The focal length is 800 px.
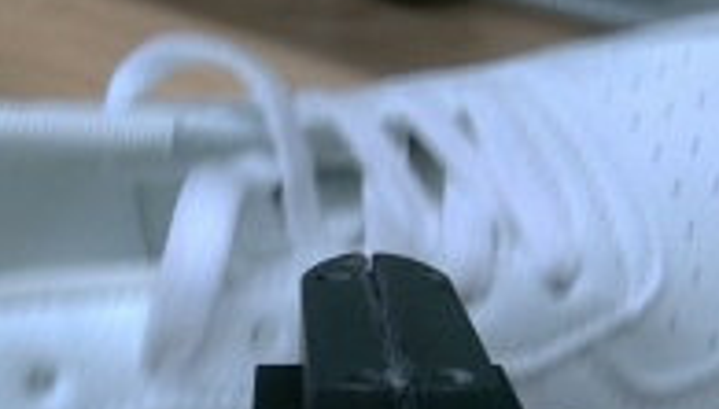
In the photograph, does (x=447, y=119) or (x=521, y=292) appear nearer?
(x=521, y=292)

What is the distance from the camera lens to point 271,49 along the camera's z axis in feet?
0.900

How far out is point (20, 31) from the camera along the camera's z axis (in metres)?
0.313

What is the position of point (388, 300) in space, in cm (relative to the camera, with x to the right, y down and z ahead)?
(0.3, 1.2, 9.5)

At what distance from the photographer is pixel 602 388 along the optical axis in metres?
0.115

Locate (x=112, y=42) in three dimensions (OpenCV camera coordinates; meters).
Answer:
(-0.091, -0.059, 0.296)

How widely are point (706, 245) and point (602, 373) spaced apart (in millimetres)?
30

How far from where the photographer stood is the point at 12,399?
112mm

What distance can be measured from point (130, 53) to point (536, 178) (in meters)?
0.196

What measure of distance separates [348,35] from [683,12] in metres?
0.100

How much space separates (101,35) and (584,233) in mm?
227

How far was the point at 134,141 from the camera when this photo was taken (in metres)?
0.130

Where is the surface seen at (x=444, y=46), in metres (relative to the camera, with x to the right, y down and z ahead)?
(0.026, -0.049, 0.258)

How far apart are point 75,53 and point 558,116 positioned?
0.208m

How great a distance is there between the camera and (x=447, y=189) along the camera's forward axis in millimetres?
135

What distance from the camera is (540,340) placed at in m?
0.116

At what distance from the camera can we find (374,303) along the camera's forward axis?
0.095m

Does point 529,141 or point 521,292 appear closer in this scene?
point 521,292

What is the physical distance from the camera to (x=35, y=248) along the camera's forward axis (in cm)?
13.8

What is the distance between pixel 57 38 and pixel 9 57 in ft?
0.067
